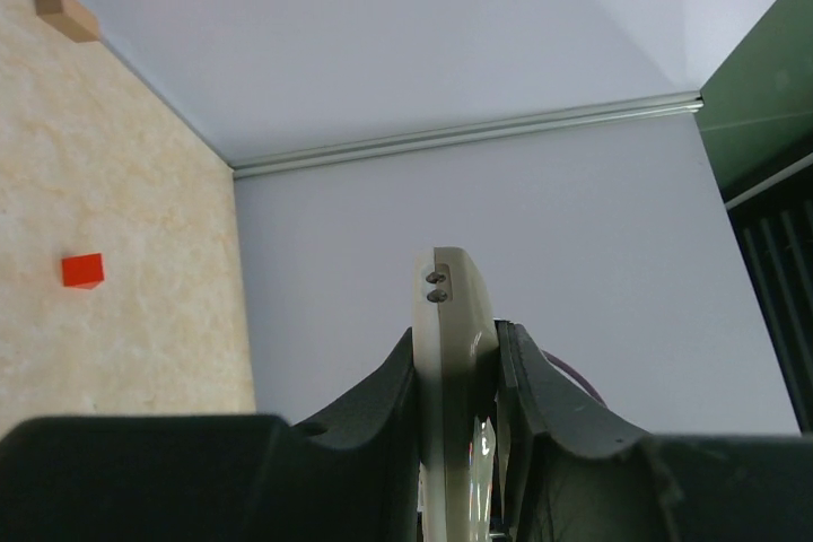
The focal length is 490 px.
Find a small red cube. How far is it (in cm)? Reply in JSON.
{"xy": [81, 268], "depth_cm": 42.6}
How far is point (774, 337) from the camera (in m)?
2.357
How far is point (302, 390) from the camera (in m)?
0.861
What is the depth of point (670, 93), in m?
0.977
